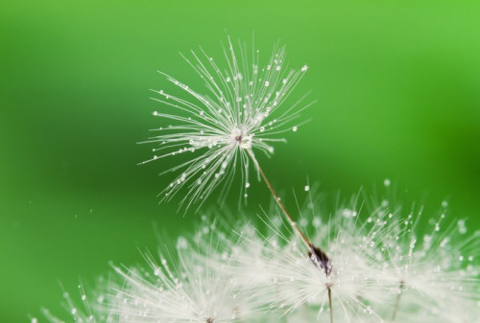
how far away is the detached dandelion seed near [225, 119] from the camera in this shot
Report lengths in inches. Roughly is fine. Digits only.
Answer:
2
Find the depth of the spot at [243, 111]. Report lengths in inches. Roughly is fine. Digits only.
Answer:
2
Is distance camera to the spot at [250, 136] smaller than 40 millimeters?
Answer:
no
